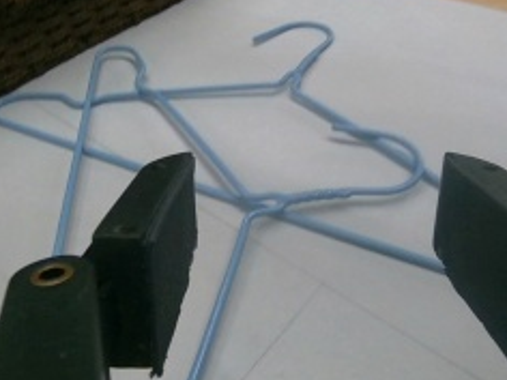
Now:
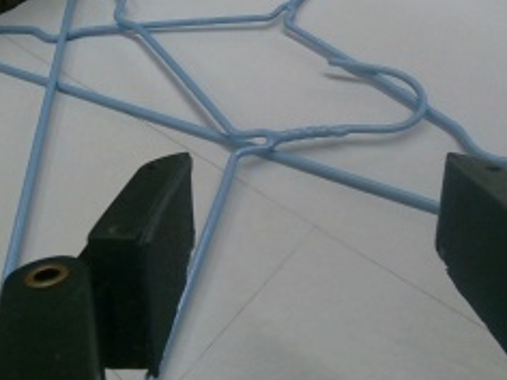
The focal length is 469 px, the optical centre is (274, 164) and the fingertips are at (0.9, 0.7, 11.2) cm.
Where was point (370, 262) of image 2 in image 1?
[374, 318]
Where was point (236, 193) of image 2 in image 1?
[250, 252]
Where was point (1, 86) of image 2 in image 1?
[31, 150]
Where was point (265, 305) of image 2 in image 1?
[278, 359]
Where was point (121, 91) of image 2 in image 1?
[142, 154]
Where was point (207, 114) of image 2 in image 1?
[222, 178]
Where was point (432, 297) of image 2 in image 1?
[432, 351]
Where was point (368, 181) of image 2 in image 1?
[371, 240]
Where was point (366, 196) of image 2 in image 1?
[369, 254]
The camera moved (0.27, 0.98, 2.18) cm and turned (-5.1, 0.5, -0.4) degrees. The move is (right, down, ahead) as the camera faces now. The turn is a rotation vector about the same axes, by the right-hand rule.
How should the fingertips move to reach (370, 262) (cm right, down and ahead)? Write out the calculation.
Match in image 1: (374, 318)
Lens distortion: small, but there's too little parallax to triangulate reliably
Depth by eye ≈ 18.6 cm
Right of the camera = (x - centre x) × depth / focal length = (370 - 274) × 18.6 / 469 = 3.8 cm
Down from the camera = (y - centre y) × depth / focal length = (262 - 164) × 18.6 / 469 = 3.9 cm
From the fingertips = (right, down, depth) - fingertips = (3.8, 3.9, 18.6) - (0.9, 0.7, 11.2) = (2.9, 3.2, 7.4) cm
Between the fingers? no
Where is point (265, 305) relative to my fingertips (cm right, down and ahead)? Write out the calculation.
Match in image 1: (278, 359)
Lens distortion: small
Corrected for the turn = (278, 359) rotated by (5.1, -0.5, 0.4) degrees = (273, 312)
Disparity in x = 273 - 265 = 8 px, too small to triangulate
Depth by eye ≈ 17.8 cm
Right of the camera = (x - centre x) × depth / focal length = (265 - 274) × 17.8 / 469 = -0.3 cm
Down from the camera = (y - centre y) × depth / focal length = (305 - 164) × 17.8 / 469 = 5.4 cm
From the fingertips = (right, down, depth) - fingertips = (-0.3, 5.4, 17.8) - (0.9, 0.7, 11.2) = (-1.2, 4.7, 6.6) cm
Between the fingers? no
